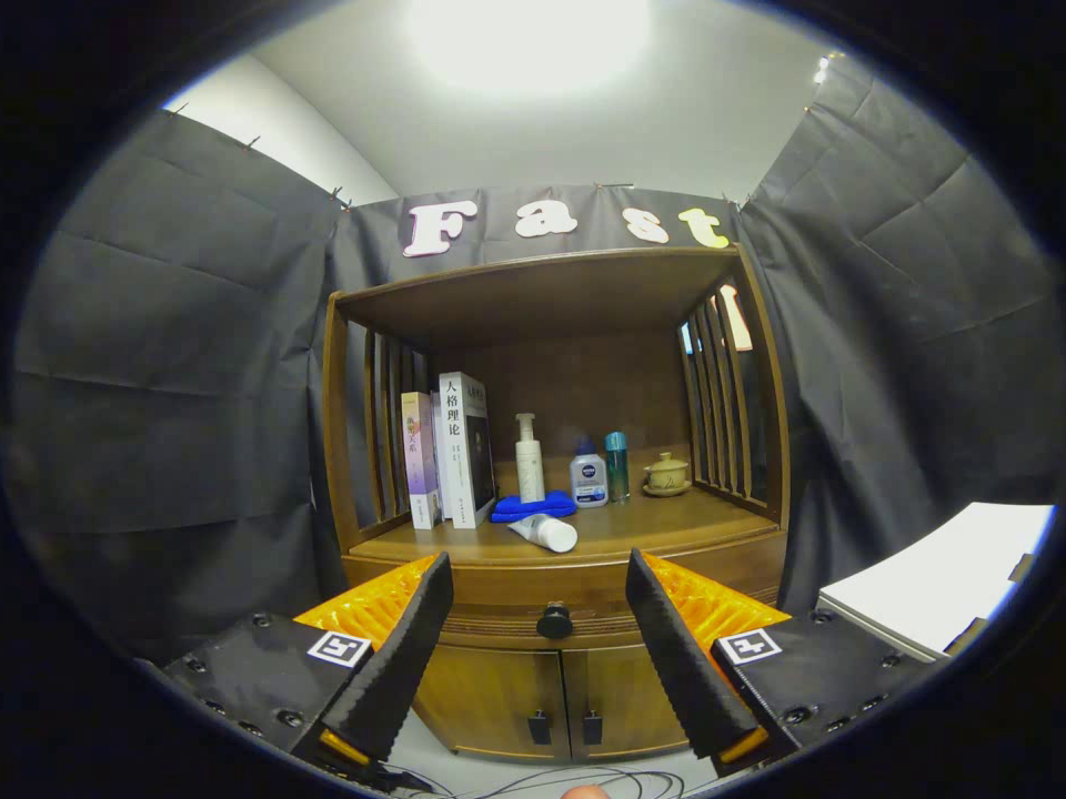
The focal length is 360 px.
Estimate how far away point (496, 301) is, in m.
0.497
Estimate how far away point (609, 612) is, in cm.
34.1
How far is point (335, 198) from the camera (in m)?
1.150
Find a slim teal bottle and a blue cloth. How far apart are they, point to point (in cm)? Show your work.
Slim teal bottle: pixel (617, 469), depth ≈ 60.0 cm
Blue cloth: pixel (559, 506), depth ≈ 55.1 cm
Offset across the image ≈ 11.6 cm
Depth offset = 60.0 − 55.1 = 4.9 cm
Distance = √(offset across the image² + depth offset²) = √(11.6² + 4.9²) = 12.6 cm
